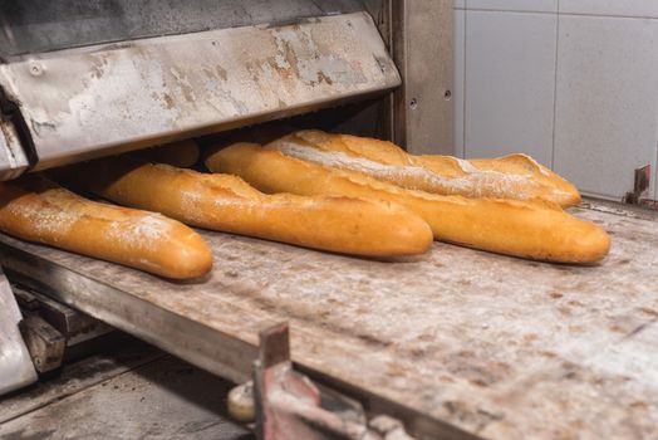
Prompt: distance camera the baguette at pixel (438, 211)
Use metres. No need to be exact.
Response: 1.4 meters.

